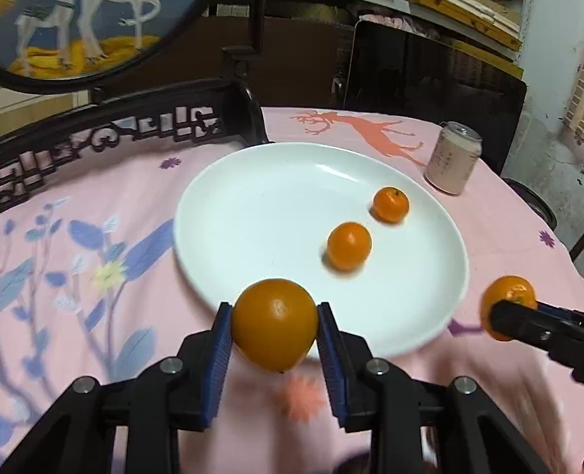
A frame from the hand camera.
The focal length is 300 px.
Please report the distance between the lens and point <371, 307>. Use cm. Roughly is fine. Approximately 22 cm
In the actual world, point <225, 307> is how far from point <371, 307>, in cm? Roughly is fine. Approximately 14 cm
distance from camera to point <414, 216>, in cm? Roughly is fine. Approximately 30 cm
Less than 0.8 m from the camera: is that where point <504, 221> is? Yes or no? Yes
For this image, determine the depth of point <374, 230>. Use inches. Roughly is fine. Approximately 11 in
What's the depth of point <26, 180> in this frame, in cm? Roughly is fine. Approximately 24 cm
